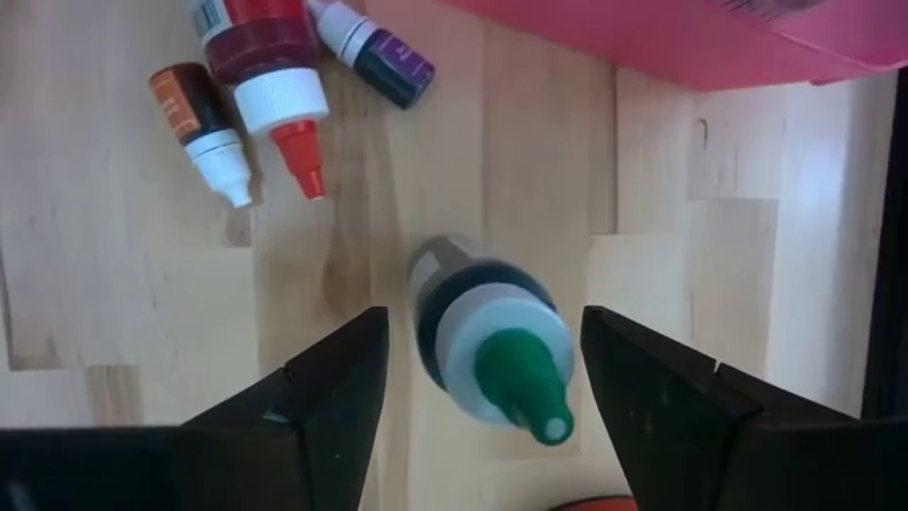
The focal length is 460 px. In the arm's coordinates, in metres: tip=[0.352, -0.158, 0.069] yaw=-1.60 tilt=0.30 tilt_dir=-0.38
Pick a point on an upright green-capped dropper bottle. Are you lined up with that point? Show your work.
Upright green-capped dropper bottle: pixel (490, 341)
Where the gripper would land: (496, 334)
Gap right in the image ≈ -0.005 m
Gap up in the image ≈ 0.003 m
Image right, in the arm's axes = (cos(yaw), sin(yaw)) = (cos(-1.60), sin(-1.60)) = (-0.029, -1.000)
Image up, in the arm's axes = (-sin(yaw), cos(yaw)) = (1.000, -0.029)
Move = gap right × image right + gap up × image up = -0.005 × (-0.029, -1.000) + 0.003 × (1.000, -0.029) = (0.003, 0.005) m
Target = tip + move = (0.352, -0.158) + (0.003, 0.005) = (0.355, -0.153) m
Distance to move = √(0.003² + 0.005²) = 0.006 m
Lined up (within 0.02 m)? 0.006 < 0.02, so yes
